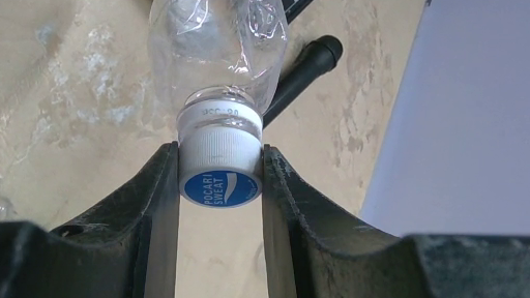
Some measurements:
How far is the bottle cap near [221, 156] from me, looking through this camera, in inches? 5.2 in, roughly.
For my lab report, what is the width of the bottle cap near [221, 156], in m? 0.028 m or so.
